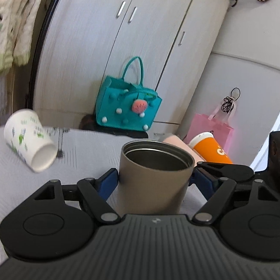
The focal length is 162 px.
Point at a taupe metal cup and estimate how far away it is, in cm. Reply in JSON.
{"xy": [155, 179], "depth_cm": 12.8}
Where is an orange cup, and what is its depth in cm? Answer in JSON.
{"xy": [211, 150], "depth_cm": 36.6}
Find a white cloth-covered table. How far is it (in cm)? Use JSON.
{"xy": [24, 194], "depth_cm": 14.4}
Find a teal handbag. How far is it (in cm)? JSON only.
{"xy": [127, 108], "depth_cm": 72.9}
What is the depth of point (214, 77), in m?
1.075
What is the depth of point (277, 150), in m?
0.126
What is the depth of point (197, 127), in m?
1.038
